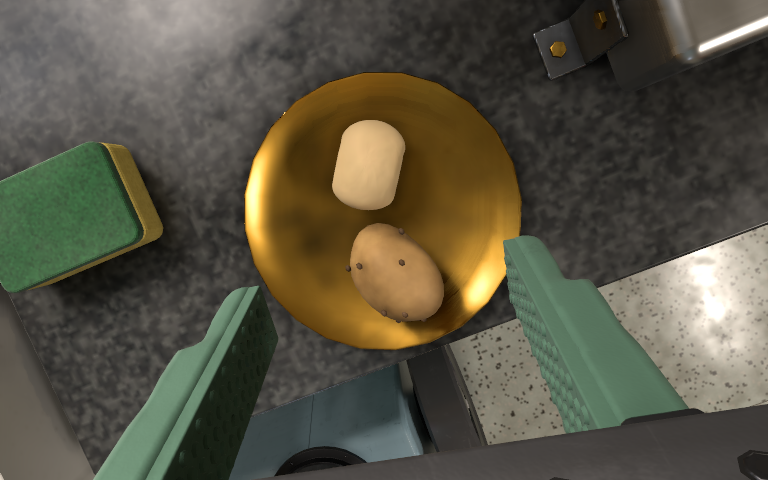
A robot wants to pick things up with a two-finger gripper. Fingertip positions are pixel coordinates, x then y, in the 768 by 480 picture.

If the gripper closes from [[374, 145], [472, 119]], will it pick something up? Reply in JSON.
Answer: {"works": false, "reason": "finger_hits_object"}

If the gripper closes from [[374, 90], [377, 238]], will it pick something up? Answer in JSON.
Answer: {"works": false, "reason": "blocked"}

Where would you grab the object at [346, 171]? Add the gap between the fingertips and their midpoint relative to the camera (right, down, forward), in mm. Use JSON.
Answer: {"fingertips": [[325, 155], [418, 177]], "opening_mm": 58, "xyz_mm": [-8, -45, 306]}

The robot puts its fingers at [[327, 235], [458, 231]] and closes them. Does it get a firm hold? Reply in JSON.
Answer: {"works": false, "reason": "slips"}

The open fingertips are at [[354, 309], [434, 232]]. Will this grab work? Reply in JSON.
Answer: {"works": true}

